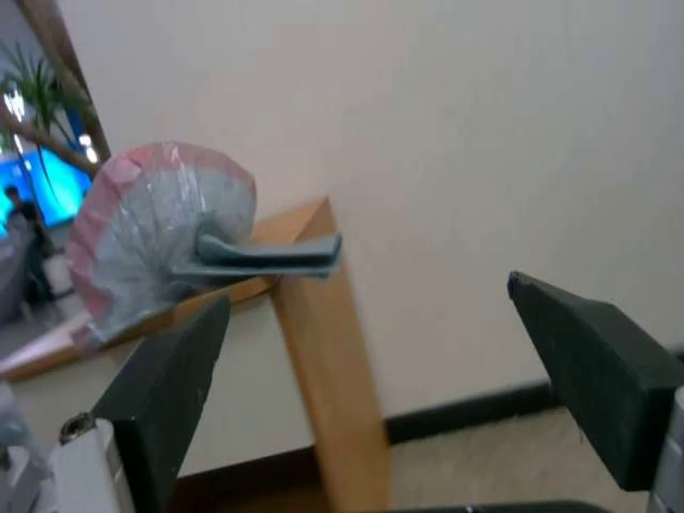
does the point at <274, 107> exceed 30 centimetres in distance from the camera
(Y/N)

Y

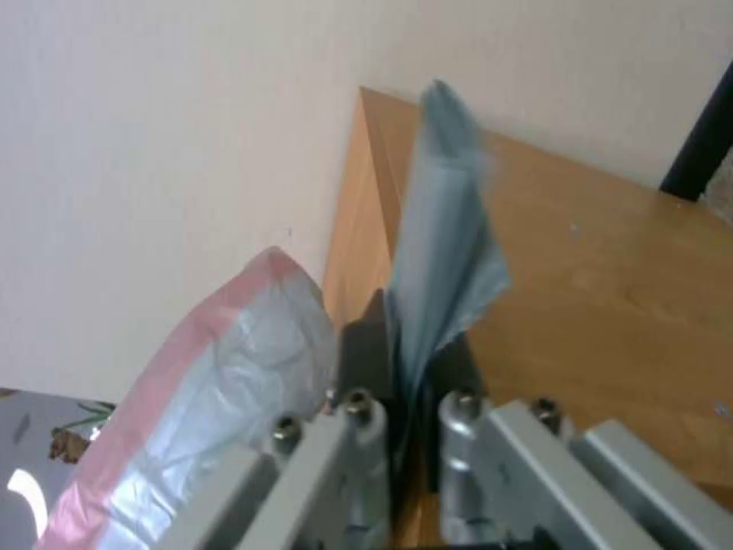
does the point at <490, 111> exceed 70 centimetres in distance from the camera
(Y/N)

N

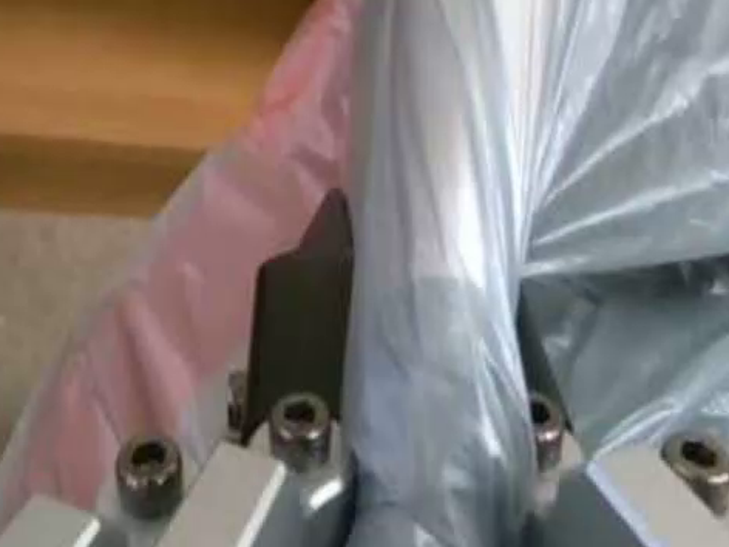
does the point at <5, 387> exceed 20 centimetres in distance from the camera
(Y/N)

Y

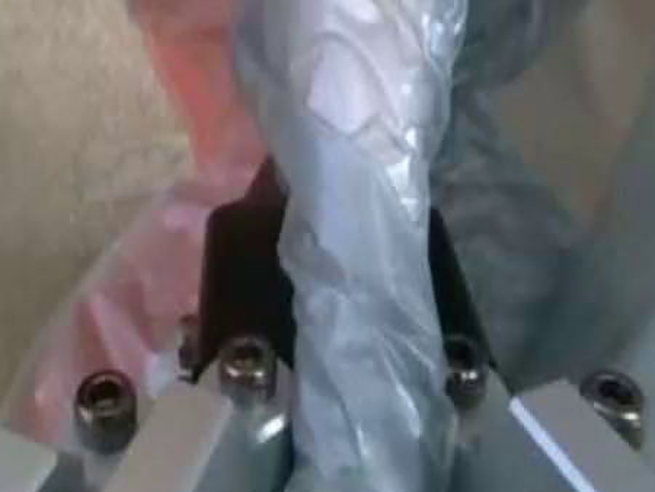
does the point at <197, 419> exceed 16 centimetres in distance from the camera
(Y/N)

N

